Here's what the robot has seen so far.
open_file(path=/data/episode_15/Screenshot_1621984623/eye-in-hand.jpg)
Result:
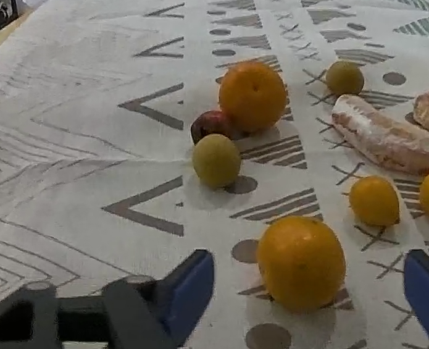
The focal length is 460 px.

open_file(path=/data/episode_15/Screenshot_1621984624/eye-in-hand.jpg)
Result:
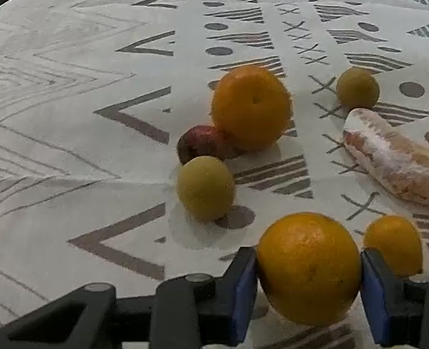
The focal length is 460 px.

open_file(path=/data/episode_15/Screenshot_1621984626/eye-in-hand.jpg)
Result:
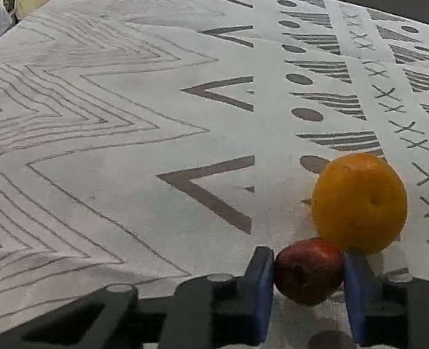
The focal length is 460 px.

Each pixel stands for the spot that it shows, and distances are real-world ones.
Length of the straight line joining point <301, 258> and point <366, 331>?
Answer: 4.7 cm.
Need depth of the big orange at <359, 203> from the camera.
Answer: 17.3 cm.
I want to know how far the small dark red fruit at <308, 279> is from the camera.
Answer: 13.9 cm.
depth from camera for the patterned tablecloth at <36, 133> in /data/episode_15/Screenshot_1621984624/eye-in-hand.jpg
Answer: 24.5 cm.
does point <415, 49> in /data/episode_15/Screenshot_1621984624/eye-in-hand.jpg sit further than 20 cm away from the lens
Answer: Yes.
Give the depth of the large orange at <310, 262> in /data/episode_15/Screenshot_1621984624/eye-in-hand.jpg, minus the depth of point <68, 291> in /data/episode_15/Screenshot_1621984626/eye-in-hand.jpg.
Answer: -3.3 cm.
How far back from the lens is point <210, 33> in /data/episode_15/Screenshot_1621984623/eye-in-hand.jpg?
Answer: 38.5 cm.
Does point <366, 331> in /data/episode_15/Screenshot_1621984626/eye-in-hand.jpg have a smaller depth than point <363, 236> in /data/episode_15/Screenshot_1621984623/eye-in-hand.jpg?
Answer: Yes.
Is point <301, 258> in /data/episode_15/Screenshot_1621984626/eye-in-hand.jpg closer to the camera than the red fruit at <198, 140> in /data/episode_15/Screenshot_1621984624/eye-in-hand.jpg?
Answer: Yes.
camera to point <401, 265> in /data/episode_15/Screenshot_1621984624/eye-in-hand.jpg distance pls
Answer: 17.4 cm.
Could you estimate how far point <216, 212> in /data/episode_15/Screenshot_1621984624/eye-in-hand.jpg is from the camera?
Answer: 20.1 cm.
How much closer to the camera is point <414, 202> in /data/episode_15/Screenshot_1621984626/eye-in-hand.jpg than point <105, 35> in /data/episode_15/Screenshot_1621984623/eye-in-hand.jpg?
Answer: 17.7 cm.
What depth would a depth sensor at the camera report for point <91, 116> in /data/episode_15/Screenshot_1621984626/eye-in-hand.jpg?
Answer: 23.6 cm.
